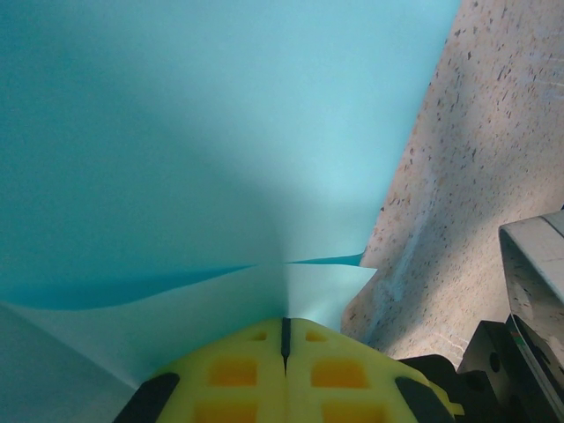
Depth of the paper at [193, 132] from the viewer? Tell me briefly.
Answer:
It's about 2.2 in away.
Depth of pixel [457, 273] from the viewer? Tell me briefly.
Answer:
It's about 8.0 in away.
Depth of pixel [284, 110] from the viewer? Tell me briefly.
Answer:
It's about 2.6 in away.
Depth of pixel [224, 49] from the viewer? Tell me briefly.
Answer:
It's about 2.1 in away.
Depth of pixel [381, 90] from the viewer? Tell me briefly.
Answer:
It's about 3.3 in away.
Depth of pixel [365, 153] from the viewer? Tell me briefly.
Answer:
It's about 3.6 in away.
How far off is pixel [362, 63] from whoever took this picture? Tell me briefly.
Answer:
Pixel [362, 63] sits about 3.0 in away.
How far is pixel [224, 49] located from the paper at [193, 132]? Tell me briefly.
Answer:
My estimate is 0.5 in.
